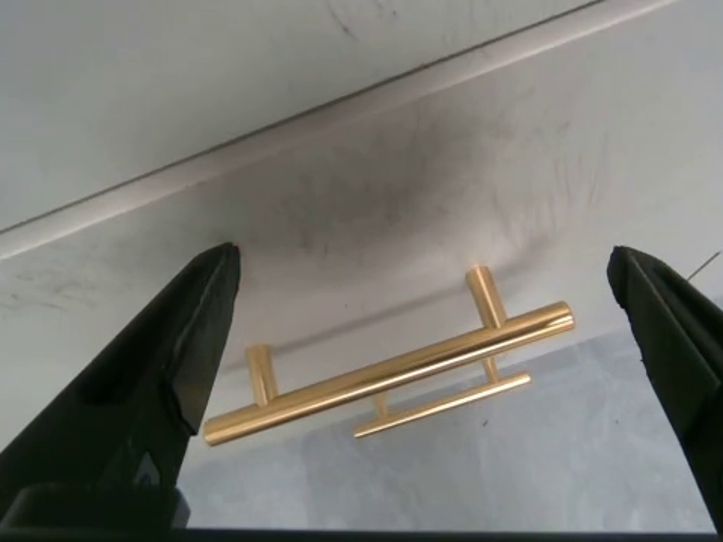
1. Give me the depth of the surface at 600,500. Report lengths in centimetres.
55.4 cm
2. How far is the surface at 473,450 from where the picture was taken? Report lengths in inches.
24.0 in
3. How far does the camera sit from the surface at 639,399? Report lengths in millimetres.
578 mm
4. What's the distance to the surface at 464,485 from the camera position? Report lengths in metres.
0.600 m
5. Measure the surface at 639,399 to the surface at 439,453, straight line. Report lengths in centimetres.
25.5 cm
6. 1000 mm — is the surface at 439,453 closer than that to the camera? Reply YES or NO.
YES
